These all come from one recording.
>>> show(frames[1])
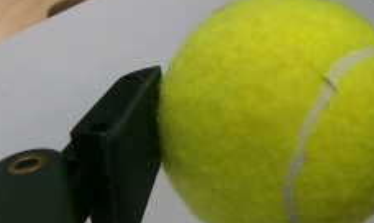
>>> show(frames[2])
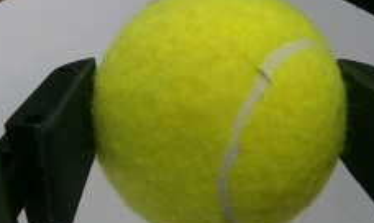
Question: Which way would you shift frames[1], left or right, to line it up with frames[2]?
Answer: left

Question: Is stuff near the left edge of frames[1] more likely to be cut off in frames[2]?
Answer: yes

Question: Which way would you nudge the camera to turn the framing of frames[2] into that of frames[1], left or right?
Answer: left

